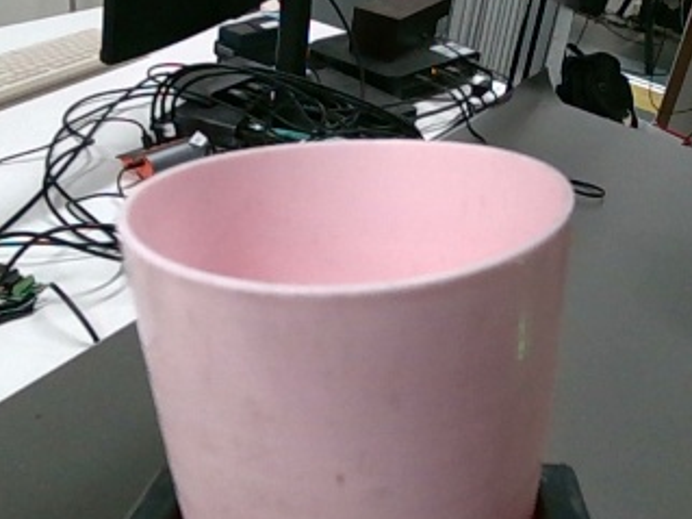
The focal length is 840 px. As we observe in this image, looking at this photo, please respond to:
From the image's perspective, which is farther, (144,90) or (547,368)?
(144,90)

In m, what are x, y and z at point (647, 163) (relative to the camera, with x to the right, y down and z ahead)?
(0.450, -0.142, 1.214)

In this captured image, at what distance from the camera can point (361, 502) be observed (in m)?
0.113

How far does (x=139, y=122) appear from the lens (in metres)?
1.118

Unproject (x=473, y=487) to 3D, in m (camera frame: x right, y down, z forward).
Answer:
(0.018, 0.031, 0.116)

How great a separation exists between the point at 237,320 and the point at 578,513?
0.228ft

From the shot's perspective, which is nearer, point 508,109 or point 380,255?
point 380,255

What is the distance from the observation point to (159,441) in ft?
2.121

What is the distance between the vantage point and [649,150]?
1267 mm

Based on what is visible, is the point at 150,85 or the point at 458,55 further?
the point at 458,55

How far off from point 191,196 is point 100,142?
0.964 meters

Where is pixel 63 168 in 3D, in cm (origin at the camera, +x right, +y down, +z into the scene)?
(-32.3, -10.6, 99.6)

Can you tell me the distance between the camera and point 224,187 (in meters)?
0.152

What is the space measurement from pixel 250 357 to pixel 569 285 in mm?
834

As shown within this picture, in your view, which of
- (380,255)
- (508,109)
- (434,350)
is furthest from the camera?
(508,109)

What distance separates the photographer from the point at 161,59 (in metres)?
1.328

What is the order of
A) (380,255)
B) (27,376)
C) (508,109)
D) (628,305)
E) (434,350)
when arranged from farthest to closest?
(508,109), (628,305), (27,376), (380,255), (434,350)

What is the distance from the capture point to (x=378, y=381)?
0.103m

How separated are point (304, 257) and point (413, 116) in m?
1.073

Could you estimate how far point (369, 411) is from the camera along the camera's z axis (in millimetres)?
105

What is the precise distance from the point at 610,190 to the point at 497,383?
1.074m

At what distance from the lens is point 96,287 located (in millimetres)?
808

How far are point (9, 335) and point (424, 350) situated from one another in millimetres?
703
